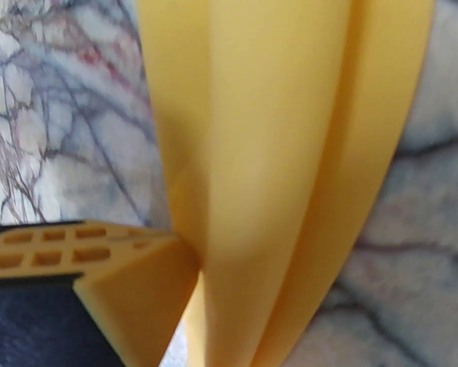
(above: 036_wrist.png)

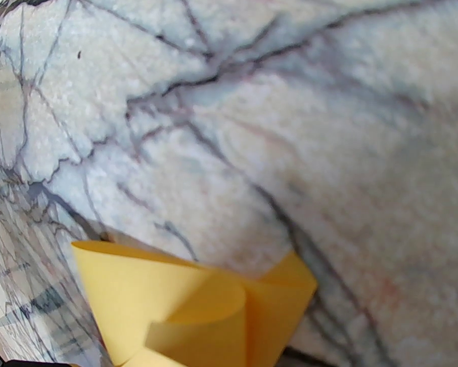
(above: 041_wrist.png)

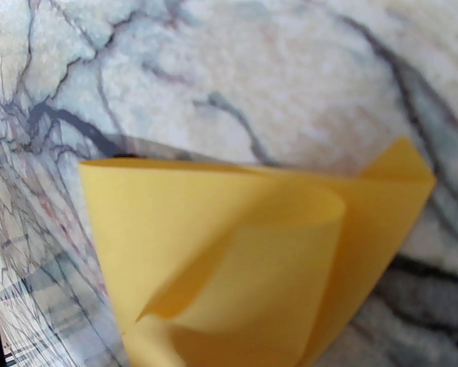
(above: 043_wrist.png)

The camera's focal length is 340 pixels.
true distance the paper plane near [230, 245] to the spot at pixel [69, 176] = 7.1 cm.
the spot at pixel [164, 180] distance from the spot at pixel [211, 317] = 3.4 cm.
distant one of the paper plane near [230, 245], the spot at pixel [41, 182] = The spot at pixel [41, 182].
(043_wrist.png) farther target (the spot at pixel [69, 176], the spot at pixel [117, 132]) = The spot at pixel [69, 176].
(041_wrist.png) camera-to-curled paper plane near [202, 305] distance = 7.7 cm.
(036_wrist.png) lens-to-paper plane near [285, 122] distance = 6.9 cm.
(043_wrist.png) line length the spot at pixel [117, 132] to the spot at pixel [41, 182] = 6.9 cm.
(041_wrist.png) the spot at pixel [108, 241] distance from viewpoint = 10.5 cm.
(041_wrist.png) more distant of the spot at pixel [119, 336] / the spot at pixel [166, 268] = The spot at pixel [119, 336].
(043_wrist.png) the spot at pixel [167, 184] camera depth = 7.3 cm.
